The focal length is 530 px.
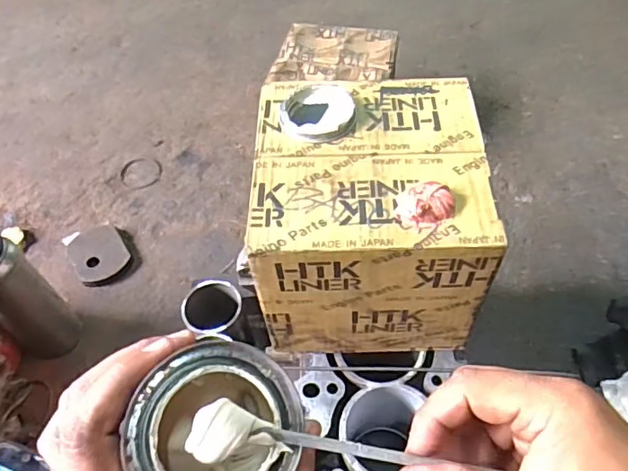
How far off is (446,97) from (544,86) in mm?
773

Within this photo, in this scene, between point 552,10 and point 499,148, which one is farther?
point 552,10

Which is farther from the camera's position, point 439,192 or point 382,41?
point 382,41

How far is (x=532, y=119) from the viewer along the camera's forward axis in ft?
3.425

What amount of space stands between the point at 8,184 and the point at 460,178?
0.929 m

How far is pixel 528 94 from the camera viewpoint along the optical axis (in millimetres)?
1081

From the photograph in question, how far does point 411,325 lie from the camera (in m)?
0.454

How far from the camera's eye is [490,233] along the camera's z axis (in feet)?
1.190

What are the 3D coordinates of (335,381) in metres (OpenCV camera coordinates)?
(0.020, 0.133, 0.483)

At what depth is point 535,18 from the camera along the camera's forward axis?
1.330m

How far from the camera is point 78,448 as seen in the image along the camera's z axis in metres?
0.200

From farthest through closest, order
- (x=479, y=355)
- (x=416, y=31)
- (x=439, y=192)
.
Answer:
(x=416, y=31), (x=479, y=355), (x=439, y=192)

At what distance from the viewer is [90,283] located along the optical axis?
2.889 feet

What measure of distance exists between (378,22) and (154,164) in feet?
2.133

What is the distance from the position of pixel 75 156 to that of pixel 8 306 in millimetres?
436

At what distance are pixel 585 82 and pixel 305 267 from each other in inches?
38.85

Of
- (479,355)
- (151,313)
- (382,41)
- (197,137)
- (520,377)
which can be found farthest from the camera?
(197,137)

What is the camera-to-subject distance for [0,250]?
65.1cm

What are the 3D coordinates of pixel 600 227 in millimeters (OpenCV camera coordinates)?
(487, -13, 879)

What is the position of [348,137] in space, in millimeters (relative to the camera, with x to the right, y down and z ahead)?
(28, -79, 426)

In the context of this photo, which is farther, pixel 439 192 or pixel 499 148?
pixel 499 148

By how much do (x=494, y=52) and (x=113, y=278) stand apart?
3.072 feet

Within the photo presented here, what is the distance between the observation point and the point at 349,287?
404mm
